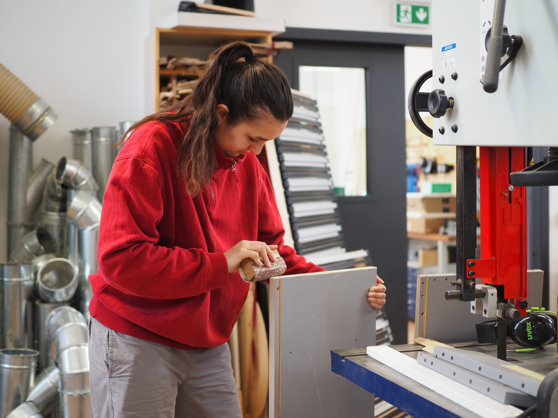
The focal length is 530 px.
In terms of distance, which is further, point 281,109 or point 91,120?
point 91,120

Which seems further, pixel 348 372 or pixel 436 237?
pixel 436 237

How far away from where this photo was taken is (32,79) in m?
2.76

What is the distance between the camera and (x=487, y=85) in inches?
32.2

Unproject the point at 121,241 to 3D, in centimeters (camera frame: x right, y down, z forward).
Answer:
(-34, 7, 114)

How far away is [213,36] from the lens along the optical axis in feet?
8.81

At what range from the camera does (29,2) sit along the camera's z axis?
9.01 ft

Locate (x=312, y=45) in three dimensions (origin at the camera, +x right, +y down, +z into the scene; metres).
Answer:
(0.21, -1.01, 3.27)

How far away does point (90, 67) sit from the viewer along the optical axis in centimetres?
286

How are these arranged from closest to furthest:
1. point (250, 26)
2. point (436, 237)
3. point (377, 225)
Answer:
1. point (250, 26)
2. point (377, 225)
3. point (436, 237)

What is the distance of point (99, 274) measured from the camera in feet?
4.43

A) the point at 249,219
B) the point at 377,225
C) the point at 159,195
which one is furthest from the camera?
the point at 377,225

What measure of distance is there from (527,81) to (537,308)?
0.72 m

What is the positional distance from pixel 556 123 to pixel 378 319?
6.49 feet

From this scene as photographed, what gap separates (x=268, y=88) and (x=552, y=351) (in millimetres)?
932

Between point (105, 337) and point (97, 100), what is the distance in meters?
1.91

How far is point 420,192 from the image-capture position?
199 inches

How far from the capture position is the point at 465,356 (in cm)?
106

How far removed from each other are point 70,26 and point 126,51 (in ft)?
1.02

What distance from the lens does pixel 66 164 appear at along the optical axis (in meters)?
2.49

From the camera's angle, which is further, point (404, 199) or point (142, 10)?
point (404, 199)

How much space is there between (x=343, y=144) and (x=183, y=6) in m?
1.44

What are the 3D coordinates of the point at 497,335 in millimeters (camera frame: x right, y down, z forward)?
(471, 273, 1142)
